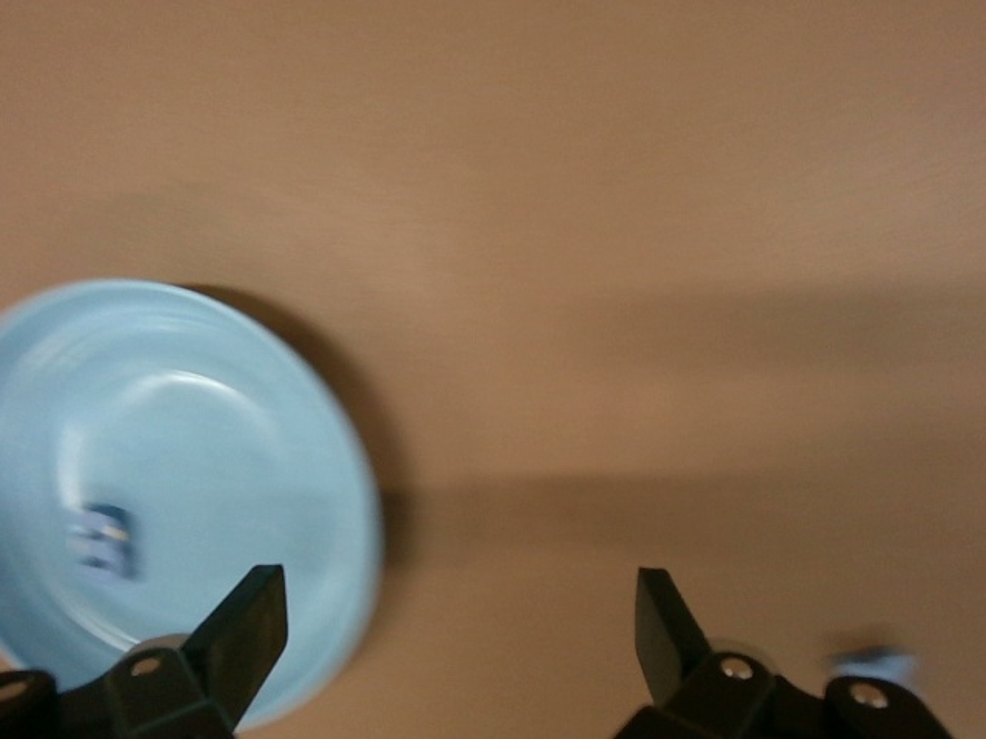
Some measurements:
the blue plate at x=170, y=491 horizontal side vs hand: left
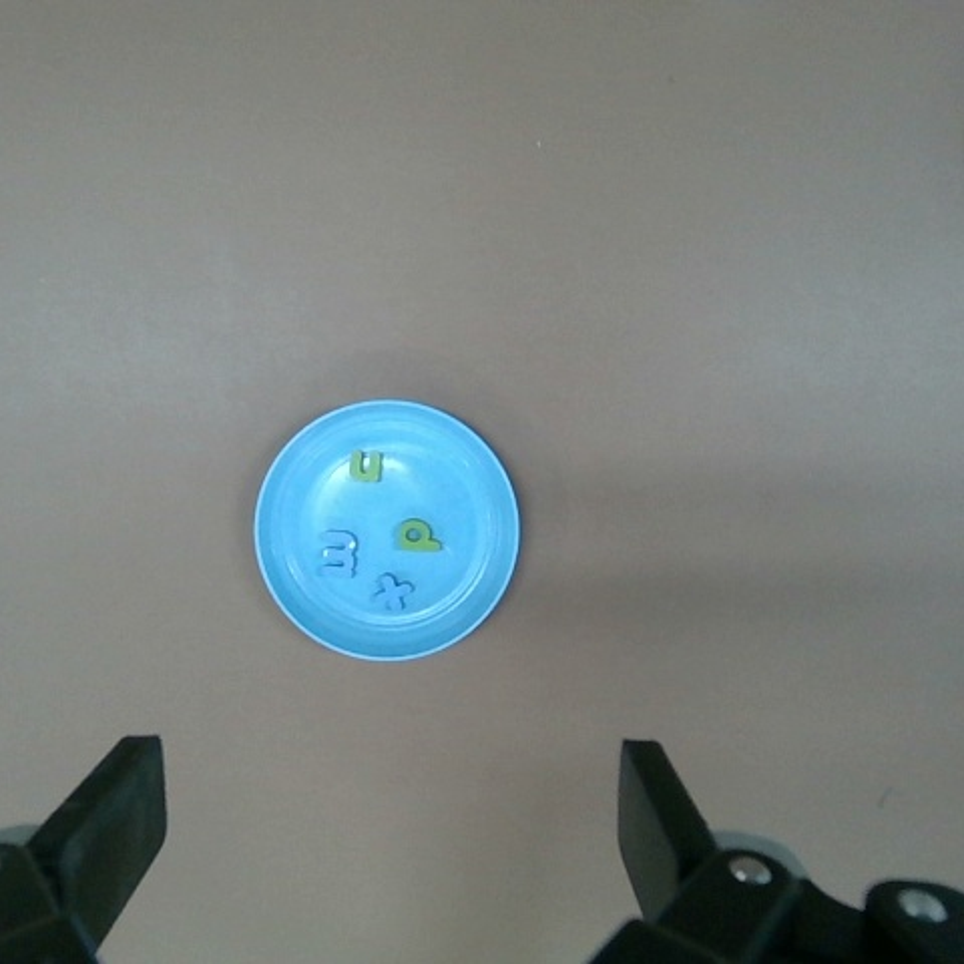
the blue plate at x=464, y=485 horizontal side vs hand: right
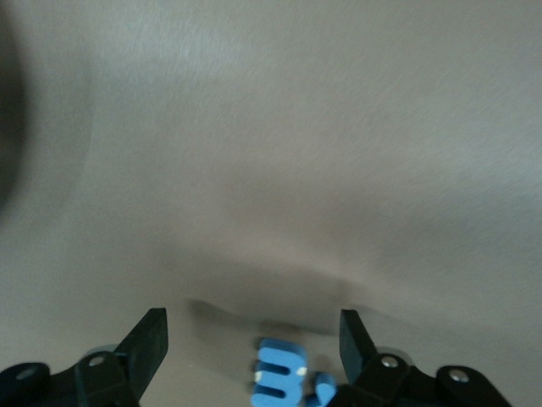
the blue letter at x=279, y=382 horizontal side vs hand: right
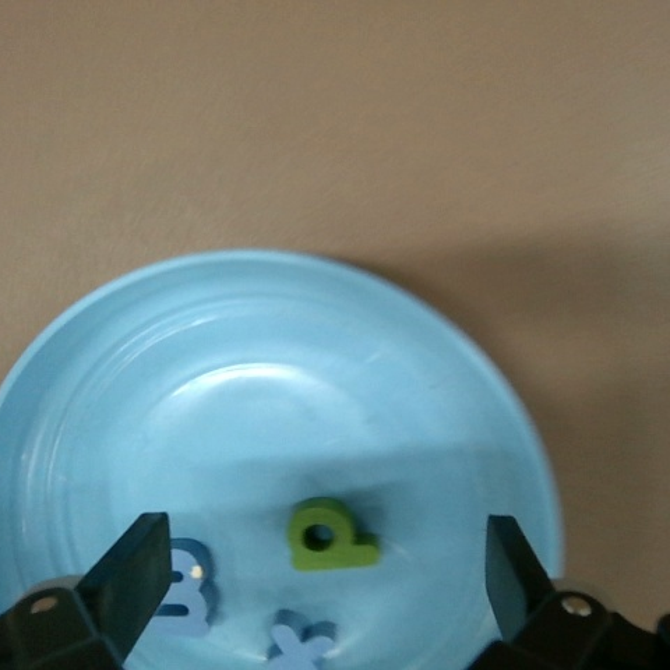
the blue plate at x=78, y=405 horizontal side vs hand: left
